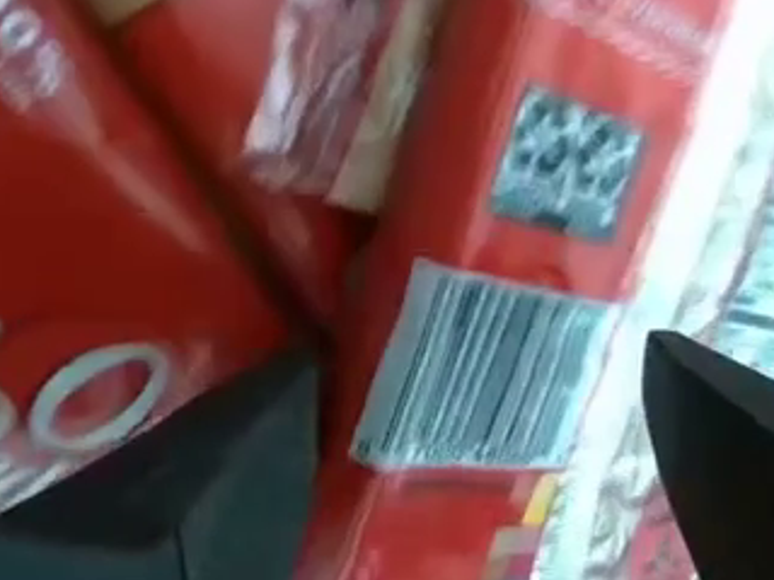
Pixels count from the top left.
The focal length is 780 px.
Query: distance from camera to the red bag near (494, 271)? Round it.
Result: approximately 11 cm
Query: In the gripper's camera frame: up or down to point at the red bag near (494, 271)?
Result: up
